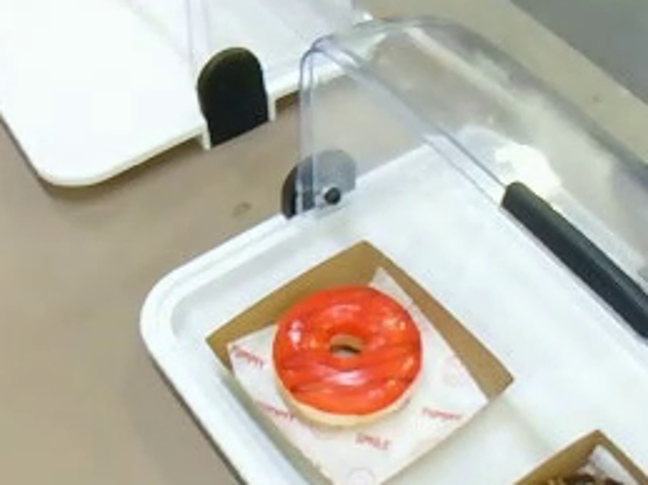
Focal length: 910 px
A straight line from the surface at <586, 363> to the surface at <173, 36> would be 0.458m long.
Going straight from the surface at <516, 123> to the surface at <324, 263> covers 0.184m.
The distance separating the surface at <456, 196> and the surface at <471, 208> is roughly 0.015m.
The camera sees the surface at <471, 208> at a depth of 0.641m.
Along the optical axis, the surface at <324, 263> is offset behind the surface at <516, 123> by 0.140m.
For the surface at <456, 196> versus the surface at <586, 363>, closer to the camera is the surface at <586, 363>.
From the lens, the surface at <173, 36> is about 0.786m away.
